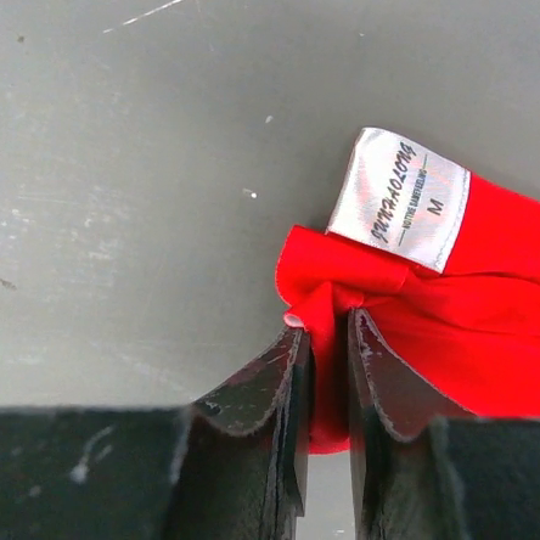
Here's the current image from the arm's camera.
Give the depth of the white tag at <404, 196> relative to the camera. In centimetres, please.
around 13.6 centimetres
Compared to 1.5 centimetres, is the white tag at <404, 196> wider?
yes
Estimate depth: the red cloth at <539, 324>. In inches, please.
around 6.1 inches
